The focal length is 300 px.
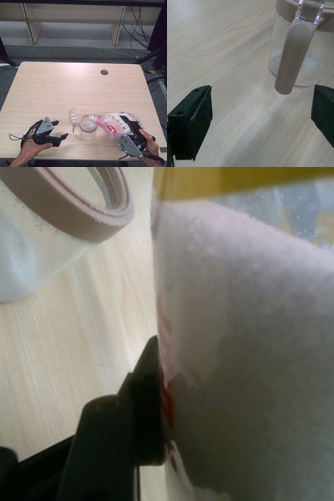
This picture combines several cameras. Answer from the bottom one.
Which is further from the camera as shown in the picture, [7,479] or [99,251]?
[99,251]

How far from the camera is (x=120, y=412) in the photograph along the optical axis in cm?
7.1

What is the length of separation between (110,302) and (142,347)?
4.9cm

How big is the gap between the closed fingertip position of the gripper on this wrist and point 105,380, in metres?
0.141

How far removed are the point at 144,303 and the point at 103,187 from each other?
0.509 feet

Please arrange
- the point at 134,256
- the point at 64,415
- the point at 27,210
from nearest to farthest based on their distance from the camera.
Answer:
the point at 27,210, the point at 64,415, the point at 134,256

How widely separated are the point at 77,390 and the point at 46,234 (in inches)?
4.20

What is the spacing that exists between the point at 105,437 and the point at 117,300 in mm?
228

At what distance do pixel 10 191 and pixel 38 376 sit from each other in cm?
10.6

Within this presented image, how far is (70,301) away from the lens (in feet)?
0.775

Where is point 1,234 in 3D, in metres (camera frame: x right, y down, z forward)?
(-0.072, -0.044, 0.142)

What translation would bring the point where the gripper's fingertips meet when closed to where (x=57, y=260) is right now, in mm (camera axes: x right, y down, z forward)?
(-77, -44, 51)

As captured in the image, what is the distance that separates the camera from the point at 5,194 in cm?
12.6

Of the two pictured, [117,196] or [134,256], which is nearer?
[117,196]

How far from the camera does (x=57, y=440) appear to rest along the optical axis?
0.185 metres

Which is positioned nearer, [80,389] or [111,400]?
[111,400]

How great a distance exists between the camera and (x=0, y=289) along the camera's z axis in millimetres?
177

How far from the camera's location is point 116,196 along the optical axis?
0.535 feet

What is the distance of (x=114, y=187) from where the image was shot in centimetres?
16.7

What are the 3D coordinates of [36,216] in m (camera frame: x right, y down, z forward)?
(-0.053, -0.048, 0.131)

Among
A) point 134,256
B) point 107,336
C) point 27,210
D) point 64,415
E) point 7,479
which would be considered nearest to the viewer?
point 7,479

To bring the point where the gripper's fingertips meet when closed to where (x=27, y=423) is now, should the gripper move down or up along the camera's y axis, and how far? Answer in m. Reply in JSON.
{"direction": "down", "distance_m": 0.043}

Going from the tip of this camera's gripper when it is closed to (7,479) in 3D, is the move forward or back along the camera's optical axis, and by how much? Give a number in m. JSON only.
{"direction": "back", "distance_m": 0.054}

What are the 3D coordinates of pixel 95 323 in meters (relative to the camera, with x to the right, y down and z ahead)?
(-0.056, -0.008, 0.248)

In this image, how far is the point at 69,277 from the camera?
9.65 inches

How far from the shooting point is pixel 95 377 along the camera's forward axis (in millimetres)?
226
